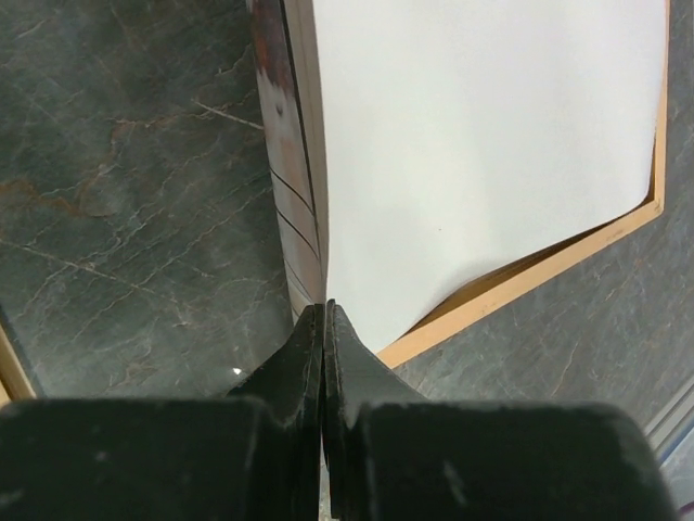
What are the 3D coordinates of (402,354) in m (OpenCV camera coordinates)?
(0.029, 0.048, 0.243)

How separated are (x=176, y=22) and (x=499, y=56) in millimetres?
145

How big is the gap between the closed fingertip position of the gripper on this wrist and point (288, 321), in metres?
0.08

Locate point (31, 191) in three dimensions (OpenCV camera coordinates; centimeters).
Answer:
(-11.1, -2.4, 16.1)

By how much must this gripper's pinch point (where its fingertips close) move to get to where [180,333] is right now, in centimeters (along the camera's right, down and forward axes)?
(-6.5, 1.4, 5.0)

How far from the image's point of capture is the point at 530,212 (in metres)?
0.26

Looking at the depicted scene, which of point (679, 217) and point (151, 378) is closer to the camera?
point (151, 378)

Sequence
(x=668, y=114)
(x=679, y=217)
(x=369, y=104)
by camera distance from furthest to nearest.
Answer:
(x=679, y=217) > (x=668, y=114) > (x=369, y=104)

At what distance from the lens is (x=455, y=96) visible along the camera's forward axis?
21.6cm

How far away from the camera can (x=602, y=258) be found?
36.9cm

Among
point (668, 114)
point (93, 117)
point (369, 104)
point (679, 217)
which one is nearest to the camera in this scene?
point (93, 117)

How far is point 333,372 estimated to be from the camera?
9.0 cm

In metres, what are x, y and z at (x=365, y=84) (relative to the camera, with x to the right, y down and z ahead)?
(0.008, -0.072, 0.192)

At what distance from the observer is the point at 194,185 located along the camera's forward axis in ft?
0.63

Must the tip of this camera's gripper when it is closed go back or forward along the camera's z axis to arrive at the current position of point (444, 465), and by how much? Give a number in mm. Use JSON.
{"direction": "back", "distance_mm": 118}

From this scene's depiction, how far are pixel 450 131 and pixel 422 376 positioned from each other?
14.5 centimetres

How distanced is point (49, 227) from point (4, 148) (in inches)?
1.17

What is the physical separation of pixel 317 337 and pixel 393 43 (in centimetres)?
13.7

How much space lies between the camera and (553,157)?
262 mm

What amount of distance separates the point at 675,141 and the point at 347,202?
1.134 feet

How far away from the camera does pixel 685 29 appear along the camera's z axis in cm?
37.5

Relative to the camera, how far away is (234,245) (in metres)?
0.21

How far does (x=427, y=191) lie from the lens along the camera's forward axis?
219 mm

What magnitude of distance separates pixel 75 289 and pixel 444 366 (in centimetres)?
21.0

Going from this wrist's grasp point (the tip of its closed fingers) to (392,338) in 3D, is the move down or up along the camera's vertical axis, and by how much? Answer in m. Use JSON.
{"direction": "down", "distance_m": 0.021}

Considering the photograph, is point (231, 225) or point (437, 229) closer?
point (231, 225)

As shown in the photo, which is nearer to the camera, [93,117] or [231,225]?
[93,117]
